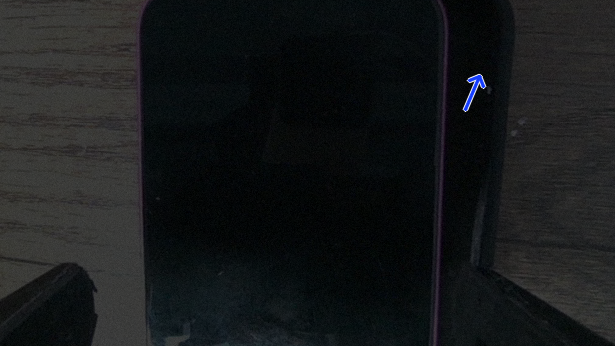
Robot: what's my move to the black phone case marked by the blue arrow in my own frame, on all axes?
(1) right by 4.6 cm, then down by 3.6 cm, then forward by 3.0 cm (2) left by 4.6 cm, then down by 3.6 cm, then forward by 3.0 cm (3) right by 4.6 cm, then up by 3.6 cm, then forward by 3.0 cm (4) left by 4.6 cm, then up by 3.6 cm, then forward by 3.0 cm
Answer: 3
